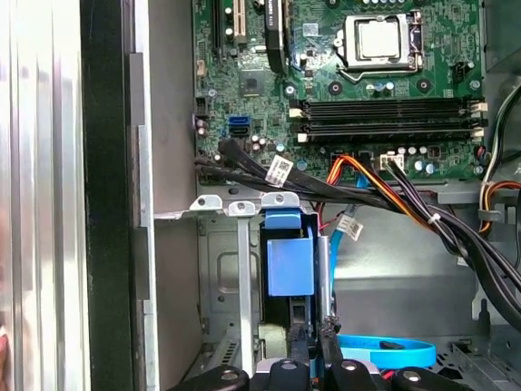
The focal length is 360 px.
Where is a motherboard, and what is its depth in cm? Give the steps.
Location: (318, 69)
Edges: (195, 80), (481, 80)
Size in pixels = 481 - 195 = 286 px
Physical size: about 24.4 cm
Depth = focal length * physical size / size in pixels = 360 * 24.4 / 286 = 30.7 cm
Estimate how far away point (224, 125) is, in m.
0.306
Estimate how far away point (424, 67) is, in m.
0.303
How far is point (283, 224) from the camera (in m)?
0.162
